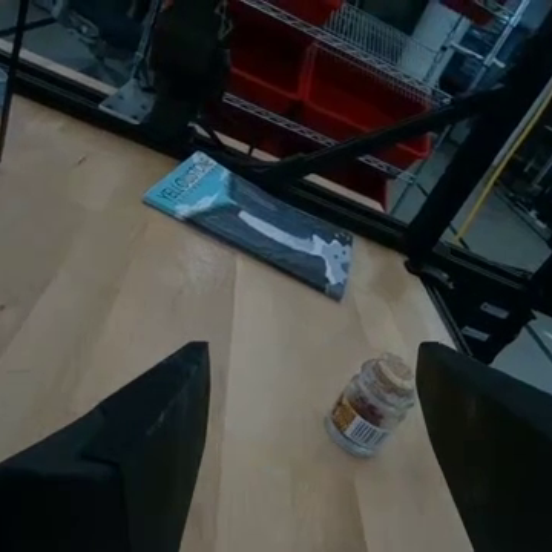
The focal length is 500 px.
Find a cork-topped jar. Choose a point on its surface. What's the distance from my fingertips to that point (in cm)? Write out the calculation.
Where the fingertips would meet: pixel (316, 367), depth ≈ 11.0 cm
Cork-topped jar: pixel (370, 405), depth ≈ 30.5 cm
Ahead = object depth − fingertip depth = 30.5 − 11.0 = 19.5 cm
Right of the fingertips ≈ 5.1 cm
Down from the fingertips ≈ 5.8 cm
Distance = √(ahead² + right² + down²) = √(19.5² + 5.1² + 5.8²) = 21.0 cm
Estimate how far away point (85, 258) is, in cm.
36.4
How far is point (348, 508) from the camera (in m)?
0.279
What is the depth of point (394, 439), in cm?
34.5
